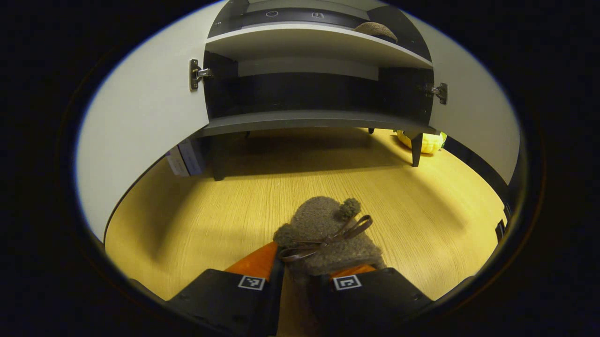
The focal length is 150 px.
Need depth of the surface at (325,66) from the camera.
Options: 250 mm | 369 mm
369 mm
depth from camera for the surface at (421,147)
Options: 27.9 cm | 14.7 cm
27.9 cm
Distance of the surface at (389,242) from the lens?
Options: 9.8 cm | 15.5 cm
15.5 cm
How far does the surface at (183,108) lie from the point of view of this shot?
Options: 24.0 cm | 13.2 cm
13.2 cm
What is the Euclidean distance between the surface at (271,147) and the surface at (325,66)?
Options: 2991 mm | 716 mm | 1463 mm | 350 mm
350 mm
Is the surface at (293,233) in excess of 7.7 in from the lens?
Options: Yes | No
No
